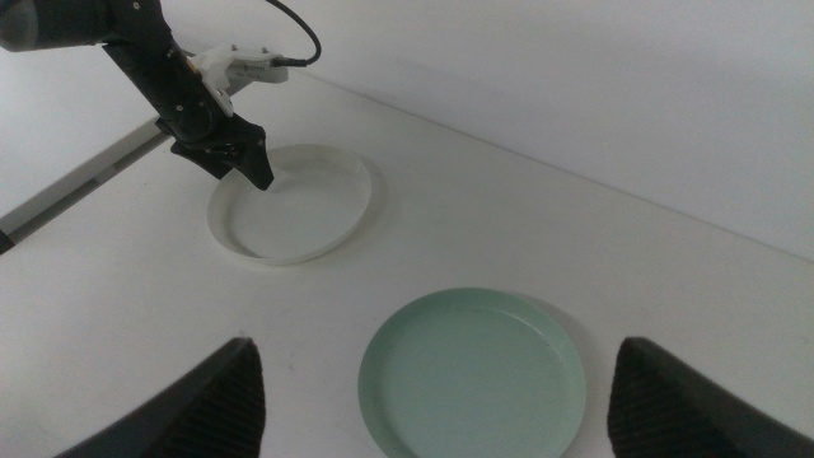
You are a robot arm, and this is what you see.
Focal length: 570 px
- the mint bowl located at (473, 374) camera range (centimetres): 50
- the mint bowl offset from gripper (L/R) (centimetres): 5 right
